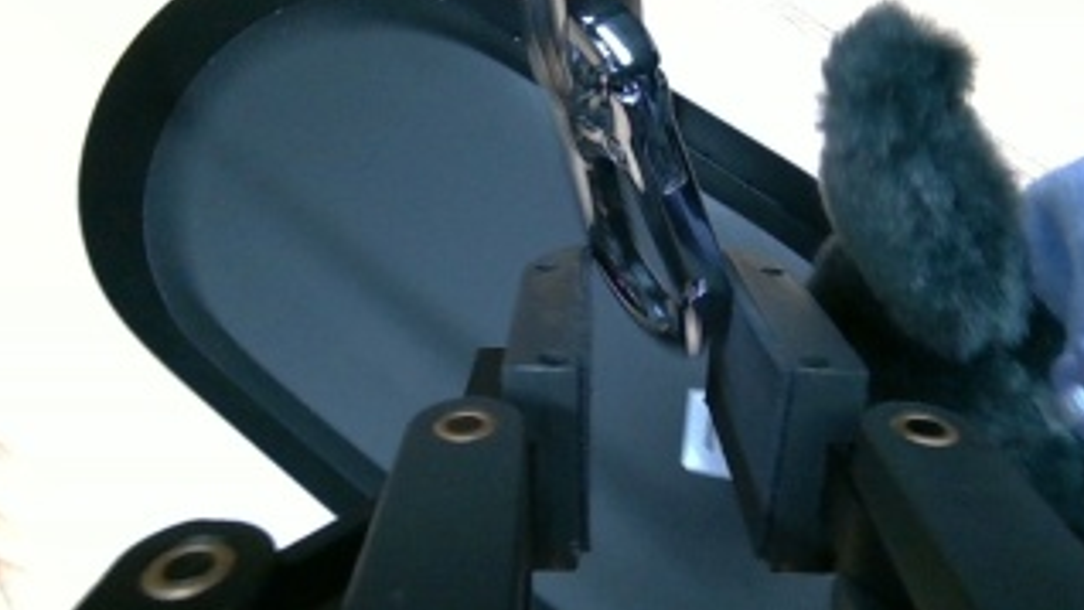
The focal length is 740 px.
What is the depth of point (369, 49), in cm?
25.8
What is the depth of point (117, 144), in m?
0.244
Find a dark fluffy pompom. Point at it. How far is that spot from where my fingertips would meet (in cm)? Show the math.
Where the fingertips would meet: at (650, 329), depth: about 11.2 cm
Dark fluffy pompom: at (922, 195), depth: about 8.1 cm
Ahead = object depth - fingertip depth = 8.1 - 11.2 = -3.1 cm
Right of the fingertips: about 2.8 cm
Down from the fingertips: about -1.6 cm
Total distance = sqrt(ahead^2 + right^2 + down^2) = sqrt((-3.1)^2 + 2.8^2 + (-1.6)^2) = 4.5 cm
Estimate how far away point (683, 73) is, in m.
0.254
